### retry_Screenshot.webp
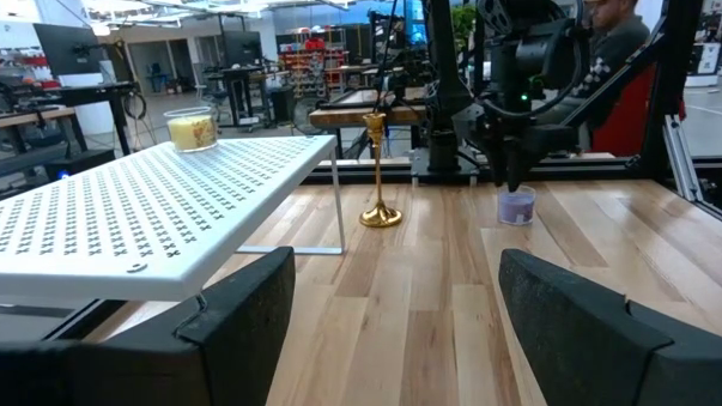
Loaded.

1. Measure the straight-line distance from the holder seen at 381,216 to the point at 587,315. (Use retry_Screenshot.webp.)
57.3 cm.
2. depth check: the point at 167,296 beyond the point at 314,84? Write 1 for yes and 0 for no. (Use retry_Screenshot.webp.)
0
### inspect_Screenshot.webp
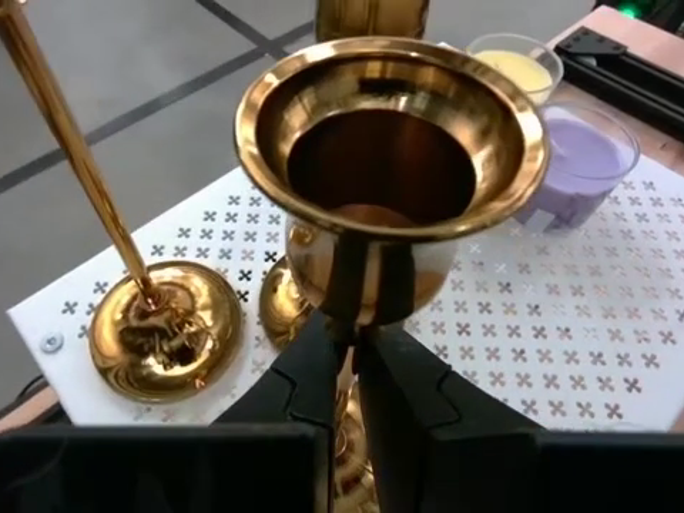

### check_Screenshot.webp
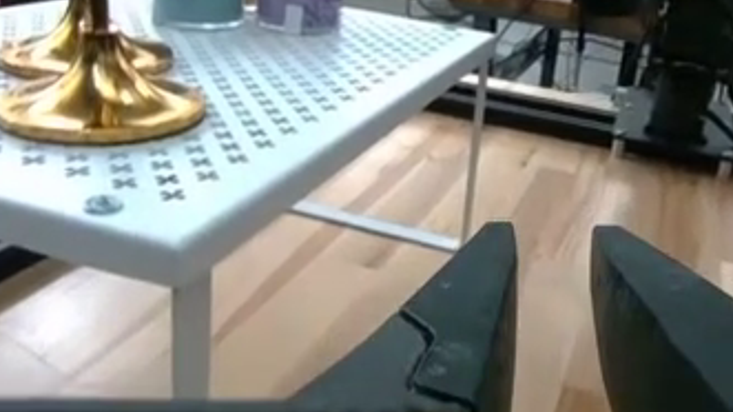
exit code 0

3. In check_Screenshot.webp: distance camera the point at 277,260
50.4 cm.
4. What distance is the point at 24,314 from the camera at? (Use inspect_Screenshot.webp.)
19.5 cm.
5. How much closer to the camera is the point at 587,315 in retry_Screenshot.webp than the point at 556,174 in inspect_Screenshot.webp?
15.8 cm.
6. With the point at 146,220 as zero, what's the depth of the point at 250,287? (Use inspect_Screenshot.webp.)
-133.9 cm.
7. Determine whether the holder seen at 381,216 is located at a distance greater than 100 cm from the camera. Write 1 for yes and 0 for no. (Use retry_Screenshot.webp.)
0
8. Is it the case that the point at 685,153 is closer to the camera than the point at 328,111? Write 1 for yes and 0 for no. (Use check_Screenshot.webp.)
0
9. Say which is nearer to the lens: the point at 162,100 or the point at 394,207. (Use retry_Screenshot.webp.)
The point at 394,207.
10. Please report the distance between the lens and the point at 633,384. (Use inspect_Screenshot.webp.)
20.2 cm.
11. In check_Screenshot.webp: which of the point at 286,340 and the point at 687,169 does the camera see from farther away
The point at 687,169.
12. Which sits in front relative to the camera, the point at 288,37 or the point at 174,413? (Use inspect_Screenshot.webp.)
The point at 174,413.
